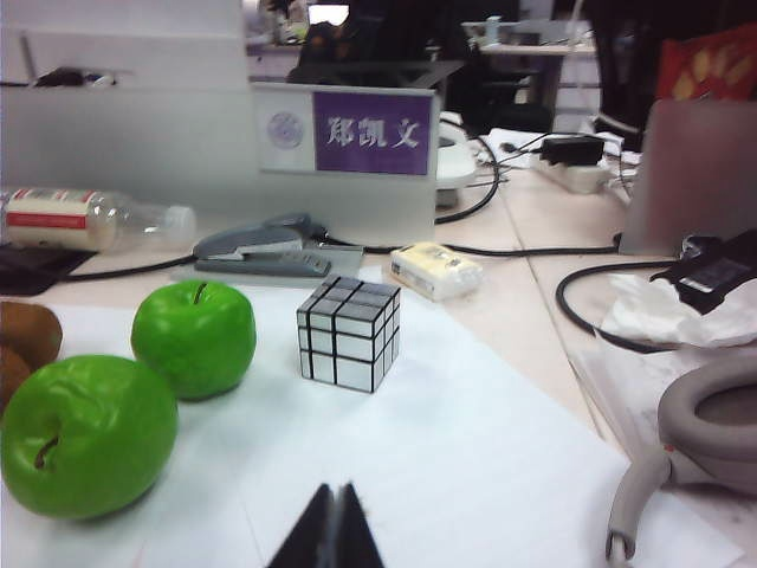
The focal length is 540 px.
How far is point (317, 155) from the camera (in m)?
0.56
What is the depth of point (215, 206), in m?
0.60
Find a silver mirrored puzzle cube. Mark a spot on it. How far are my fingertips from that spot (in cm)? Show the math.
Where the fingertips would meet: at (334, 491), depth ≈ 9.6 cm
Silver mirrored puzzle cube: at (348, 322), depth ≈ 35.5 cm
Forward = object depth - fingertip depth = 35.5 - 9.6 = 25.9 cm
Right of the fingertips ≈ -1.5 cm
Down from the fingertips ≈ -1.1 cm
Distance = √(forward² + right² + down²) = √(25.9² + (-1.5)² + (-1.1)²) = 26.0 cm
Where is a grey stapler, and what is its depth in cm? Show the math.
Pixel: (266, 247)
Edge pixels: (261, 224), (261, 273)
Apparent size = 273 - 224 = 49 px
Actual size ≈ 4.9 cm
Depth = focal length × actual size / apparent size = 540 × 4.9 / 49 = 54.0 cm
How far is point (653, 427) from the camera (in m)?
0.34
